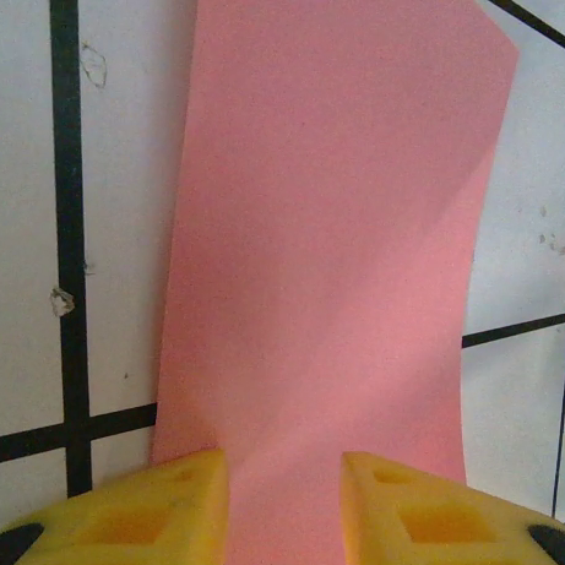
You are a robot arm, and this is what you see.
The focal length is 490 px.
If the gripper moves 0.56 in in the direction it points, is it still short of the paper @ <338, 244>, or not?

yes

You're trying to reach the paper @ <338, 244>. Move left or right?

right

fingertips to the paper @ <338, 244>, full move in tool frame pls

right: 0.5 in; up: 1.4 in; forward: 1.3 in

